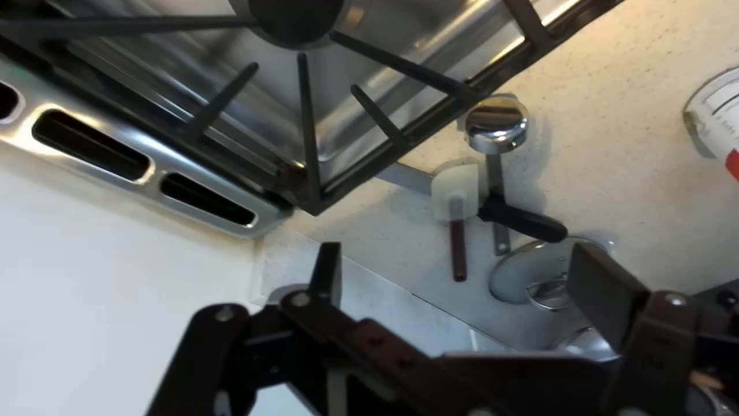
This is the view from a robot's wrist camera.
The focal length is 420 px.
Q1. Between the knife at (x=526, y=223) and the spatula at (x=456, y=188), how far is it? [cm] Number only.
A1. 11.6

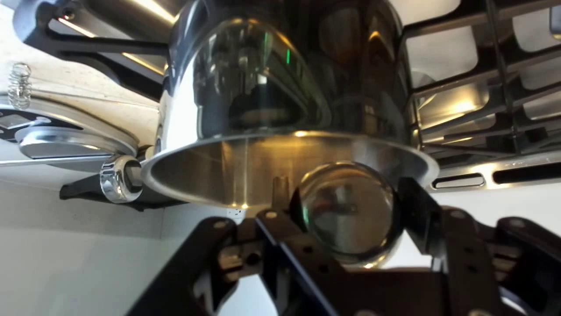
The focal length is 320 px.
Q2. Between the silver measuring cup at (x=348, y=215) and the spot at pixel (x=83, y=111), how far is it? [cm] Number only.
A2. 40.0

